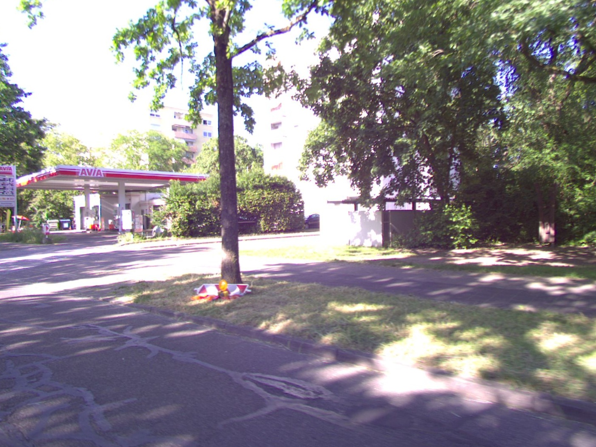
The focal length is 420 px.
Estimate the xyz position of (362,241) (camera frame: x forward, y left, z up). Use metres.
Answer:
(18.94, -2.85, -0.78)

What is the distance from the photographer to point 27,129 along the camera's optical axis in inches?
1069

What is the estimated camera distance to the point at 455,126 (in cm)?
1536

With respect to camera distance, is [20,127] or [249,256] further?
[20,127]

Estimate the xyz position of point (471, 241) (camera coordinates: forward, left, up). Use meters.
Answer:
(16.11, -6.42, -0.64)

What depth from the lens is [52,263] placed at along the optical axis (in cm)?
1630

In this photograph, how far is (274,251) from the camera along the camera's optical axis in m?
16.7

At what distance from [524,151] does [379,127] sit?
40.8ft

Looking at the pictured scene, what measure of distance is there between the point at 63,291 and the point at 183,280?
287cm

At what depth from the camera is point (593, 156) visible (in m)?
19.7

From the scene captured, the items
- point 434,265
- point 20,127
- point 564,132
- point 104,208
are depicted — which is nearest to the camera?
point 434,265

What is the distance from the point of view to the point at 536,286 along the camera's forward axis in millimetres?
8270

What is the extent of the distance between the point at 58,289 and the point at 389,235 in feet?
42.8

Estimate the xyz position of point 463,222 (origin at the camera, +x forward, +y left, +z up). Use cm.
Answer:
(1563, -598, 5)

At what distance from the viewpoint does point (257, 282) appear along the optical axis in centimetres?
907

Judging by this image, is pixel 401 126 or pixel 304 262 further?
pixel 401 126

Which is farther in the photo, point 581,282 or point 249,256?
point 249,256

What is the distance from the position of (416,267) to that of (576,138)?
13327mm

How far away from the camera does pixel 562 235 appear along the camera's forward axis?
59.5 ft

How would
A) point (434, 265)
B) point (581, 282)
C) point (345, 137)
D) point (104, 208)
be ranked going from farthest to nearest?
point (104, 208)
point (345, 137)
point (434, 265)
point (581, 282)

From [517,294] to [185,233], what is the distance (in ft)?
67.9

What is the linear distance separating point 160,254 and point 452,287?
43.6 ft

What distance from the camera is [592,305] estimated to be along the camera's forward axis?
6632 mm
